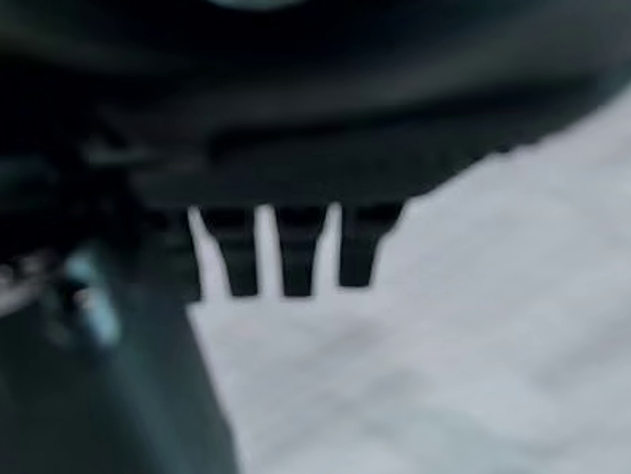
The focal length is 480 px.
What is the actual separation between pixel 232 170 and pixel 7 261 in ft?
0.105

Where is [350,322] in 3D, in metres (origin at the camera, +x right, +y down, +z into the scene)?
(0.048, 0.122, 0.672)

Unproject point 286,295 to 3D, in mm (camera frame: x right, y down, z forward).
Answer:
(-9, 17, 140)

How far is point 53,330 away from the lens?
0.191 feet

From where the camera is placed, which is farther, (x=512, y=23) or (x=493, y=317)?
(x=493, y=317)

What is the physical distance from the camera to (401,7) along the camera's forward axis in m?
0.048

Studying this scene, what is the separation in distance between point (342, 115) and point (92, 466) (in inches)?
2.27

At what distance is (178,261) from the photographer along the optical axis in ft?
0.336

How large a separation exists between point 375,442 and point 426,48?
0.598m

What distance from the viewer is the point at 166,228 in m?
0.086

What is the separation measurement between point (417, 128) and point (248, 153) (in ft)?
0.068

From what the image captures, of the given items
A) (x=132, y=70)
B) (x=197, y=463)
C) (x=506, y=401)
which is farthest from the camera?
(x=506, y=401)

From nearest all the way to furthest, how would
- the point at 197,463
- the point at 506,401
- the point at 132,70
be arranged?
the point at 132,70
the point at 197,463
the point at 506,401

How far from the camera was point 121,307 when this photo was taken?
0.213ft

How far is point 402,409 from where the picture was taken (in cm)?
59.6

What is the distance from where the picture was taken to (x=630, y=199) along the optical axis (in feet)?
2.278

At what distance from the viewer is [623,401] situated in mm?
558

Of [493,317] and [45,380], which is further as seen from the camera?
[493,317]

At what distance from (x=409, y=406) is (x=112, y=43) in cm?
61.4

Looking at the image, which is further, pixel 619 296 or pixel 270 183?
pixel 619 296

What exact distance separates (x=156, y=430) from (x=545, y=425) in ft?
1.988

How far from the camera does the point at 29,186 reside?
60 mm

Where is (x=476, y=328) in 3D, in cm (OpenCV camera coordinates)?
(21.2, 12.3, 63.8)
